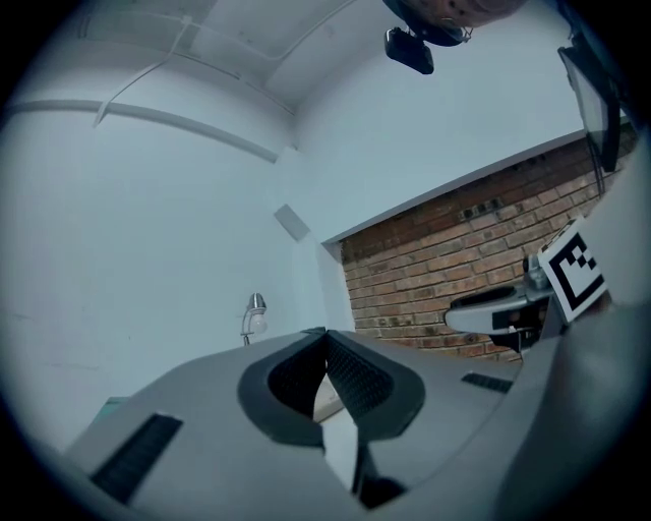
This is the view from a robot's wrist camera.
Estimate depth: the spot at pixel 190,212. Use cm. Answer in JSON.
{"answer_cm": 56}
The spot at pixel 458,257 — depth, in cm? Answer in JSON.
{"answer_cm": 53}
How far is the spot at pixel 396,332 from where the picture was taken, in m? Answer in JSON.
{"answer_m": 0.69}
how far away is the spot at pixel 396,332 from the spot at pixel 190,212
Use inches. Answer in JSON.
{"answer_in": 45}
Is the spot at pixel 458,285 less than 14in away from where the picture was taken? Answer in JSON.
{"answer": false}
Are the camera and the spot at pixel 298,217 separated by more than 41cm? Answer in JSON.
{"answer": true}
